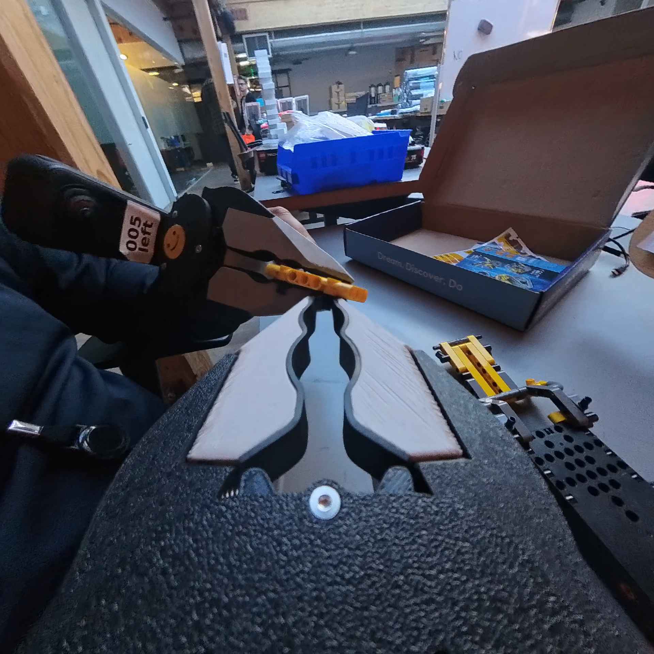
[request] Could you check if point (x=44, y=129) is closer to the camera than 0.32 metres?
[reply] No
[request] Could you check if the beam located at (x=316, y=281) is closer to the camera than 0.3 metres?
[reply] Yes
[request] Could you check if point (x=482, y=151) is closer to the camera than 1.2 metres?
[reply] Yes
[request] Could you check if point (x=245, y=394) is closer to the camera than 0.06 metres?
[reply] No
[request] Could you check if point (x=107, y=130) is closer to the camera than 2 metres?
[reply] No
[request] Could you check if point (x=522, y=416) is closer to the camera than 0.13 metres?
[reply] No
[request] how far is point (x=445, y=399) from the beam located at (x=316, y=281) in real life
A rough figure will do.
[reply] 0.09 metres
